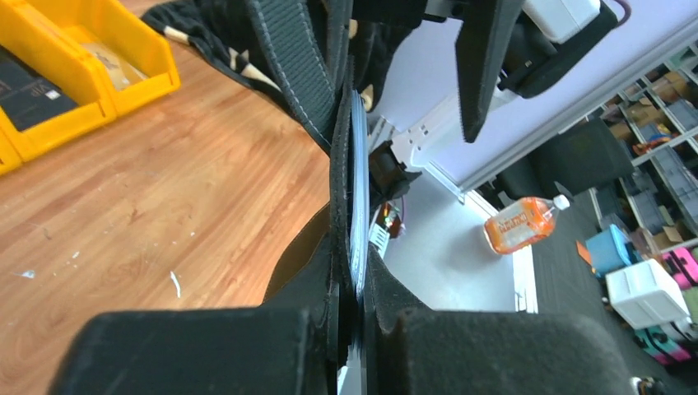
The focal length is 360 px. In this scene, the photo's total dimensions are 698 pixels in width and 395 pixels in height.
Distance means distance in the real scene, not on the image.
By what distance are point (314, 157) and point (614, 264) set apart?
3.895 metres

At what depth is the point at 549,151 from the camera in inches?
101.49

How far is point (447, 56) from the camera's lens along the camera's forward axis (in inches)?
31.14

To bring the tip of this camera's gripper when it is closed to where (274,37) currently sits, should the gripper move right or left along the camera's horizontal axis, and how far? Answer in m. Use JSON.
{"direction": "left", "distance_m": 0.020}

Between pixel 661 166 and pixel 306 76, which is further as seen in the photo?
pixel 661 166

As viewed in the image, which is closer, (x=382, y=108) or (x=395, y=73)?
(x=395, y=73)

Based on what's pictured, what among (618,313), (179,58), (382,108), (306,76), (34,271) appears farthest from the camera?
(618,313)

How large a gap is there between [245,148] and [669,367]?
13.795ft

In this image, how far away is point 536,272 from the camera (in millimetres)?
2801

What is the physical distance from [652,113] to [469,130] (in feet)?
19.464

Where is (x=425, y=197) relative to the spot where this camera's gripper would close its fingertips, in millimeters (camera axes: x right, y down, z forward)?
(171, -26, 710)

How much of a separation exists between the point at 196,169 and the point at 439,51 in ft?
1.882

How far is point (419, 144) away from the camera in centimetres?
56.0

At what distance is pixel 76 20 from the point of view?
51.8 centimetres

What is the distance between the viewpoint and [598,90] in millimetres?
722

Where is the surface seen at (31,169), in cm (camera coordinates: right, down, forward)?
(-36.8, -3.6, 39.9)

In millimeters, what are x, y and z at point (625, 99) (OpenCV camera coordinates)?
(3823, -1434, 4972)

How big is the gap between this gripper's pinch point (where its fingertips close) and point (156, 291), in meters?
0.360

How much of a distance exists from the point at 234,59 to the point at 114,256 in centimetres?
42.5

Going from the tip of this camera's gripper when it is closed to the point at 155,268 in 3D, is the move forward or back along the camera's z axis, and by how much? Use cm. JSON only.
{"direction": "forward", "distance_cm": 27.4}

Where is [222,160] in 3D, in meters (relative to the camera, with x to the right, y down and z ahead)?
(-0.210, -0.064, 0.562)

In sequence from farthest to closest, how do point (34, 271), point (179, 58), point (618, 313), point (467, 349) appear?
point (618, 313)
point (179, 58)
point (34, 271)
point (467, 349)

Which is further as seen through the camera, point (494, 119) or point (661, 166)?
point (661, 166)

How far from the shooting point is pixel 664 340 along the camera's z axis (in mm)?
3033

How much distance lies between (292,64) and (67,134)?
44.9 centimetres

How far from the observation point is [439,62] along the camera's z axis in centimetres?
80.4

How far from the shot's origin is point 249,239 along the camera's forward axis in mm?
519
